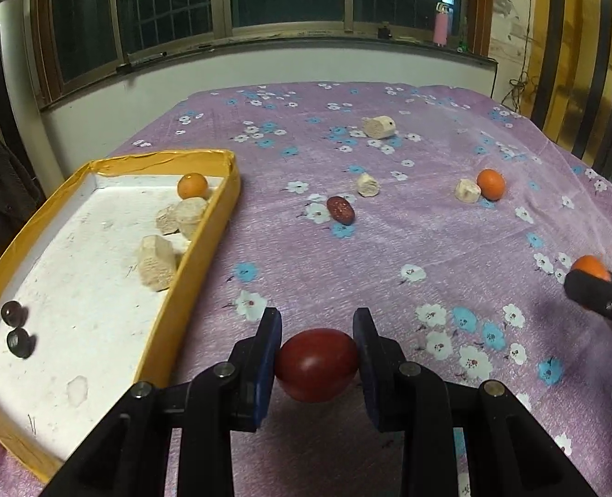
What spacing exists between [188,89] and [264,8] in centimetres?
56.1

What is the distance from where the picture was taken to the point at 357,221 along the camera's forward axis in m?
0.244

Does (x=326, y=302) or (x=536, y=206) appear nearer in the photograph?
(x=326, y=302)

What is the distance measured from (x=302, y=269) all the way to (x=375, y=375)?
0.136 meters

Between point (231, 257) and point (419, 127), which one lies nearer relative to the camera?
point (231, 257)

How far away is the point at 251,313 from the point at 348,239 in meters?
0.098

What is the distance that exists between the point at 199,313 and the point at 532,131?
62.0cm

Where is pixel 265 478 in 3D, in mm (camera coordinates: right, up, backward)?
(-21, -114, -106)

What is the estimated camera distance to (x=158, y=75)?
1.102 metres

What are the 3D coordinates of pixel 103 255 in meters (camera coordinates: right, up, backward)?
(-0.189, -0.008, -0.216)

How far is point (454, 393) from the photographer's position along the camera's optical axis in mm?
65

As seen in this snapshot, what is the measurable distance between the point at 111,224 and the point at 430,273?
30.4 centimetres

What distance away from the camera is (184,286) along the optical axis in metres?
0.162

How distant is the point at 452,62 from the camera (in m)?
1.018

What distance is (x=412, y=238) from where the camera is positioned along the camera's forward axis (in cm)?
22.5

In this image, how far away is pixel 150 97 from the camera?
1175mm

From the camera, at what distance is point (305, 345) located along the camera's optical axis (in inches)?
3.63

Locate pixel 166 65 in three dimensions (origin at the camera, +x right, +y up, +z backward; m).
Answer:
(-0.700, 0.896, -1.070)

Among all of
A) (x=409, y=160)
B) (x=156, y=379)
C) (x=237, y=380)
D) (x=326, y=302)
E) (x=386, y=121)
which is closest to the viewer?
(x=237, y=380)

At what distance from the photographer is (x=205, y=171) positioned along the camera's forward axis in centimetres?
28.4

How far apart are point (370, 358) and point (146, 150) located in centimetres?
44.5

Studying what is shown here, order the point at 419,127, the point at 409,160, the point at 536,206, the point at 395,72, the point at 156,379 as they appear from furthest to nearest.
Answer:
the point at 395,72 → the point at 419,127 → the point at 409,160 → the point at 536,206 → the point at 156,379

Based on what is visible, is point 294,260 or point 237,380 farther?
point 294,260
